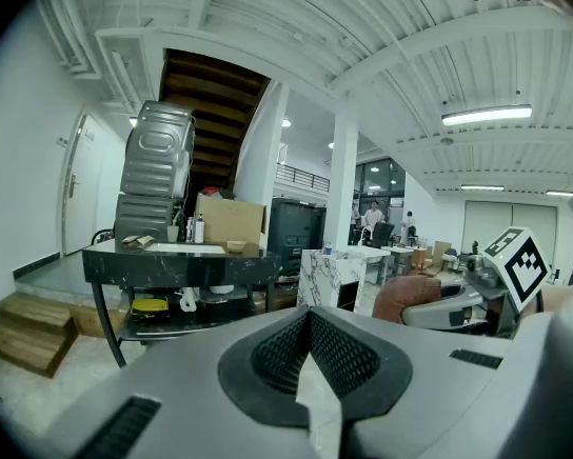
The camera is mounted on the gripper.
Q: Say the depth of point (199, 200).
A: 3.8ft
Q: Distance from camera to point (245, 197) minus distance to point (274, 355): what is it?
A: 6.9ft
Q: From the viewpoint of this shot, is point (178, 220) under 8ft away? Write 1 for yes and 0 for no.
A: 1
Q: How much distance separates the camera from point (239, 99)?
A: 5.7ft
Q: Could you work out the distance between point (409, 200) and point (274, 355)?
A: 22.9ft
Q: What distance is point (399, 181) from the camera at?
A: 16.4ft
Q: Checking: how far is point (409, 200) from my camera right now?
A: 16.6ft
Q: what is distance between point (399, 181) and point (178, 220)
A: 21.7ft
